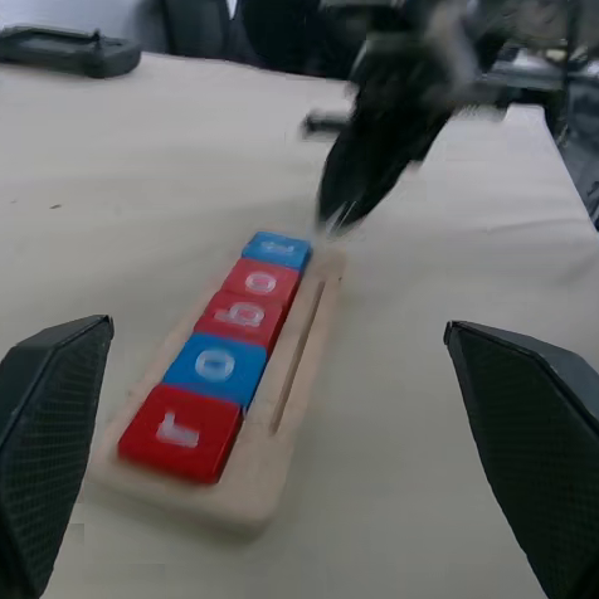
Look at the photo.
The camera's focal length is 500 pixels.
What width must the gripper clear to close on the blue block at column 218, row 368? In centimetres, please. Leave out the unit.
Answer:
3.1
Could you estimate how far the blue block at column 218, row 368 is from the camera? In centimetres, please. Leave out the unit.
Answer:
17.9
